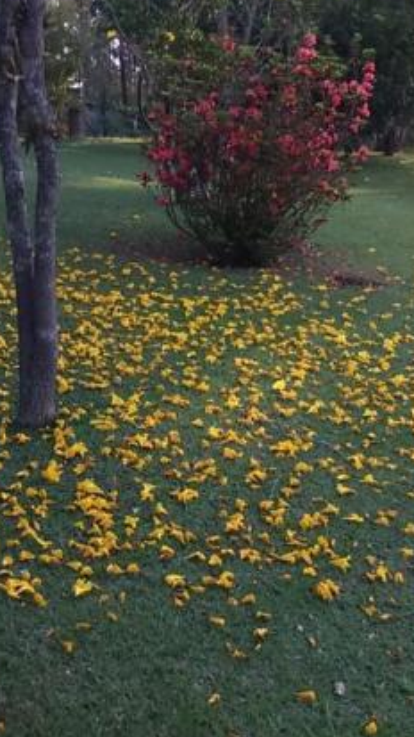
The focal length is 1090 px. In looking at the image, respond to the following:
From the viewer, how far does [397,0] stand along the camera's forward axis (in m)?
18.2

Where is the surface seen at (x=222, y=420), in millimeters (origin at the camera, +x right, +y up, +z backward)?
(61, -210, -4664)

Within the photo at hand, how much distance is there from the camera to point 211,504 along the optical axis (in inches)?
155

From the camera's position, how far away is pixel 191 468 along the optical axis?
13.7 feet

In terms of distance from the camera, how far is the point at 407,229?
9.58 meters

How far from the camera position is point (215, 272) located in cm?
729

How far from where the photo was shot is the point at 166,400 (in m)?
4.82

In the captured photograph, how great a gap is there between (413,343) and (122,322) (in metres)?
1.59

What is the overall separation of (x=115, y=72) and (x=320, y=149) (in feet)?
96.0

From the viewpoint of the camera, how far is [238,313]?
20.7ft

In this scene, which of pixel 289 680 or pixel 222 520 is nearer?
pixel 289 680

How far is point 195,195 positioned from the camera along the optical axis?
290 inches

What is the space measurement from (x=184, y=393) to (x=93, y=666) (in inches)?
82.6

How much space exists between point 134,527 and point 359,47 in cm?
1484

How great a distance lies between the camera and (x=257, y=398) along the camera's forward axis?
4.96m

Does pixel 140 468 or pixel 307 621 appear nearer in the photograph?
pixel 307 621

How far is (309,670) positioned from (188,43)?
220 inches

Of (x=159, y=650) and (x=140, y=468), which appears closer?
(x=159, y=650)

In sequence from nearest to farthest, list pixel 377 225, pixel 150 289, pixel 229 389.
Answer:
pixel 229 389 → pixel 150 289 → pixel 377 225

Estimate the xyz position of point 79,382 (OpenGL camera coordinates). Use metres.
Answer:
(-0.57, -0.06, -4.88)

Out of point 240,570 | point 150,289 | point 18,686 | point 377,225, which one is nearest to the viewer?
point 18,686

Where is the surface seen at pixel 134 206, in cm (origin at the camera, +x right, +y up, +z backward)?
(-64, 143, -952)

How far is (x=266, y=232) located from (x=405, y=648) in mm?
4512
